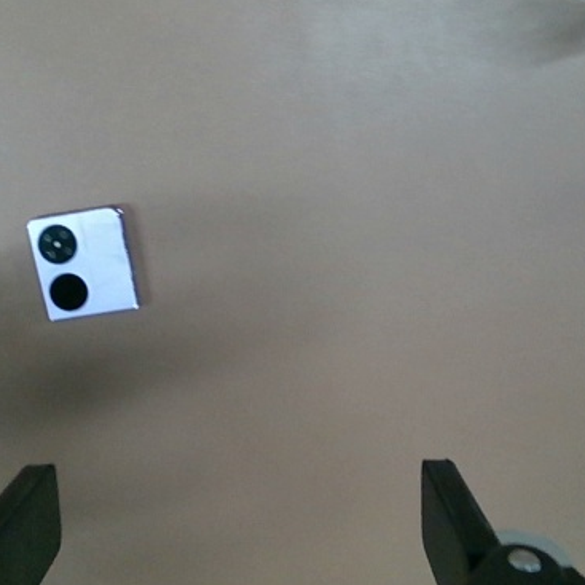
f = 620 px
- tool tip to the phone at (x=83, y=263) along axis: 32.5 cm
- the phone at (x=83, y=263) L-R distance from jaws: 14.1 cm to the left
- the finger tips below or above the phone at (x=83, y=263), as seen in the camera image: below
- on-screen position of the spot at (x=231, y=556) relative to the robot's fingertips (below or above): below
